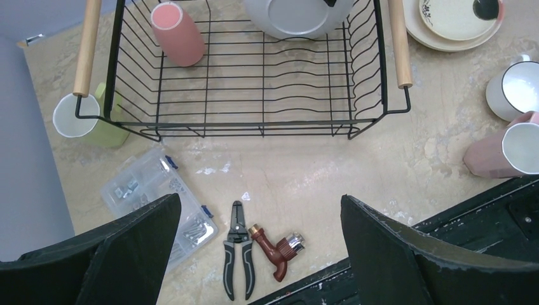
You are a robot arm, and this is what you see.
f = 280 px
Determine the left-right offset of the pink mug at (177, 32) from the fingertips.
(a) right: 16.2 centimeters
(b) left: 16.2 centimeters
(b) left: 16.2 centimeters
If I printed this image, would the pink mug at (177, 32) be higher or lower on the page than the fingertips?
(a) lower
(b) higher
(b) higher
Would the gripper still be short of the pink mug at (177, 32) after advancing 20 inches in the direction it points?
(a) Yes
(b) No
(b) No
